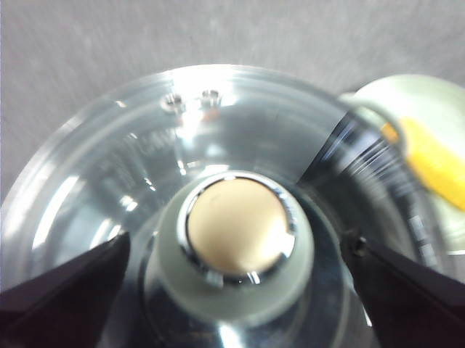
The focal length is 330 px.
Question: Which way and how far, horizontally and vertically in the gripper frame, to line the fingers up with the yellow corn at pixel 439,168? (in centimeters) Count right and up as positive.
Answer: (+19.9, -3.7)

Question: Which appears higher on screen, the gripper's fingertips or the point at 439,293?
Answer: the gripper's fingertips

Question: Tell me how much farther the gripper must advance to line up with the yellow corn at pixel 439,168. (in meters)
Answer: 0.193

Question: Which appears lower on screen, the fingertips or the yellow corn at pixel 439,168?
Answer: the fingertips

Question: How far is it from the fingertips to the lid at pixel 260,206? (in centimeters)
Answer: 1.7

